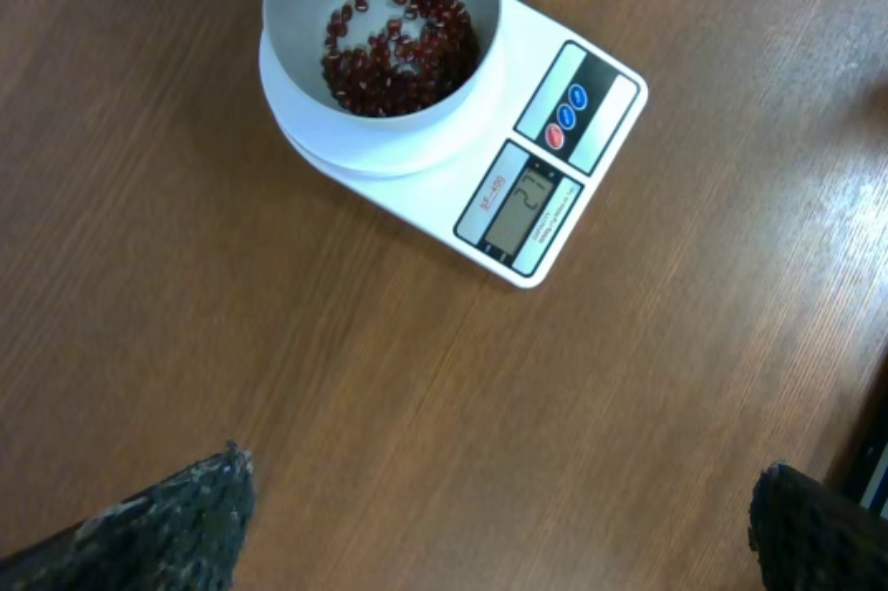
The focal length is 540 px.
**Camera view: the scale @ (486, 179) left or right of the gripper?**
left

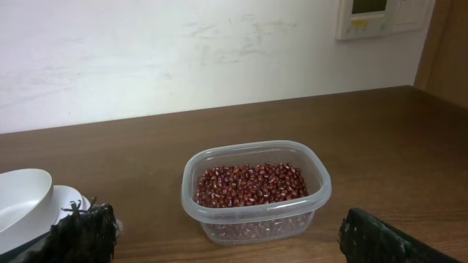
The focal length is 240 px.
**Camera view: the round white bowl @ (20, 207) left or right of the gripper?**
left

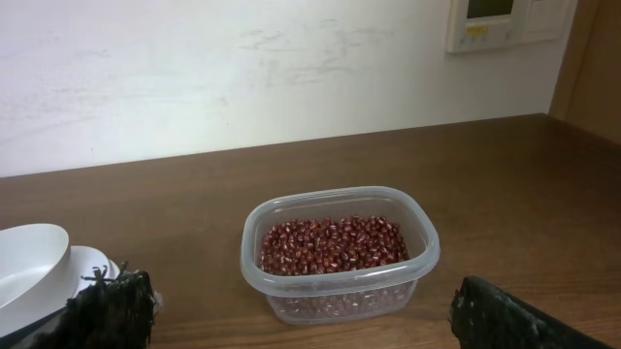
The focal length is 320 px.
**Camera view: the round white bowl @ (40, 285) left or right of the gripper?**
left

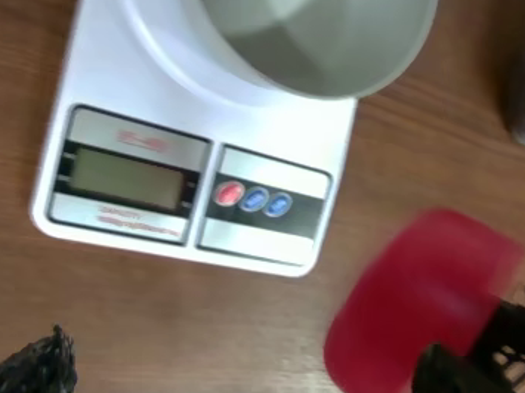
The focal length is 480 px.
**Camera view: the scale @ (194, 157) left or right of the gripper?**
left

